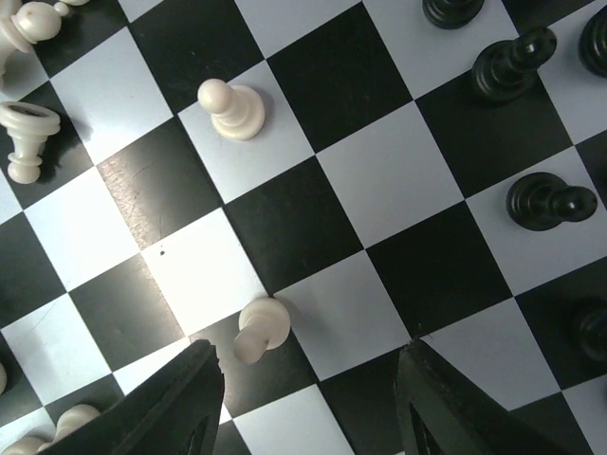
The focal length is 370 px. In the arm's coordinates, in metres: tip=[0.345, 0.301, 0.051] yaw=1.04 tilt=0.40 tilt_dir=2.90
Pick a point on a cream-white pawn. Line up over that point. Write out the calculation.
Cream-white pawn: pixel (30, 123)
Where the gripper would land: (316, 331)
Gap right in the picture ≈ -0.083 m
Gap up in the picture ≈ 0.063 m
Picture right, in the arm's axes = (cos(yaw), sin(yaw)) = (cos(1.04), sin(1.04)) = (0.506, 0.862)
Picture up, in the arm's axes = (-sin(yaw), cos(yaw)) = (-0.862, 0.506)
Move = gap right · picture right + gap up · picture up = -0.083 · (0.506, 0.862) + 0.063 · (-0.862, 0.506) = (-0.096, -0.040) m
Goal = tip + move = (0.345, 0.301) + (-0.096, -0.040) = (0.249, 0.261) m
Length of the move = √((-0.096)² + (-0.040)²) = 0.104 m
Lined up before the move (within 0.02 m)? 0.104 ≥ 0.02, so no
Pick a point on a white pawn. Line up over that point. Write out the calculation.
White pawn: pixel (237, 109)
Where the gripper would land: (316, 331)
Gap right in the picture ≈ -0.019 m
Gap up in the picture ≈ 0.064 m
Picture right, in the arm's axes = (cos(yaw), sin(yaw)) = (cos(1.04), sin(1.04)) = (0.506, 0.862)
Picture up, in the arm's axes = (-sin(yaw), cos(yaw)) = (-0.862, 0.506)
Move = gap right · picture right + gap up · picture up = -0.019 · (0.506, 0.862) + 0.064 · (-0.862, 0.506) = (-0.065, 0.016) m
Goal = tip + move = (0.345, 0.301) + (-0.065, 0.016) = (0.280, 0.317) m
Length of the move = √((-0.065)² + 0.016²) = 0.067 m
Lined up before the move (within 0.02 m)? 0.067 ≥ 0.02, so no
